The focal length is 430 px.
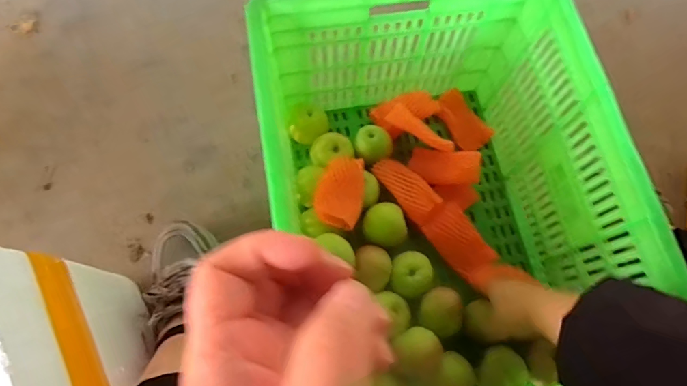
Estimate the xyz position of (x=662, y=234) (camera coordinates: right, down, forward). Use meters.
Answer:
(0.310, 0.041, 0.420)

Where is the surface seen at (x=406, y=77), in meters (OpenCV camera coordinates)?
(0.102, -0.187, 0.700)

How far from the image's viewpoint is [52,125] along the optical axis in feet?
2.472

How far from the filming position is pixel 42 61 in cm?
79.8

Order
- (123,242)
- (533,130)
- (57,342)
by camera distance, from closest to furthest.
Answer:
(57,342) < (533,130) < (123,242)

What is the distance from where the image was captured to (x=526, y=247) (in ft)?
2.244

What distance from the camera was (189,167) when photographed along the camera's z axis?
0.716m

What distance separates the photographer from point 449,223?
646 millimetres

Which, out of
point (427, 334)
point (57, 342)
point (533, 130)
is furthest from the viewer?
point (533, 130)

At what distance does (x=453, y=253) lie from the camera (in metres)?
0.635

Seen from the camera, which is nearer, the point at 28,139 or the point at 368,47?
the point at 368,47

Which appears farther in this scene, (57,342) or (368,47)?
(368,47)

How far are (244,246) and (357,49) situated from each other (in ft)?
1.674

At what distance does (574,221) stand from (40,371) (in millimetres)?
582

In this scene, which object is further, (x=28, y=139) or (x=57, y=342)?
(x=28, y=139)

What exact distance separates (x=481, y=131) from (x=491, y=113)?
33 millimetres

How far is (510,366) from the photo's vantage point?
1.903 feet

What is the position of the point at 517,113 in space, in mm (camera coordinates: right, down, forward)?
(261, -119, 647)

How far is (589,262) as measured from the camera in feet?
1.771

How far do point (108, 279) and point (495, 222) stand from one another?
0.562 meters

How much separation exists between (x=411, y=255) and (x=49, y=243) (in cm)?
54.8

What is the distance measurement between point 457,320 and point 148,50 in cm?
72.7

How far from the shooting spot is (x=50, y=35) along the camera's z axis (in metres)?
0.819
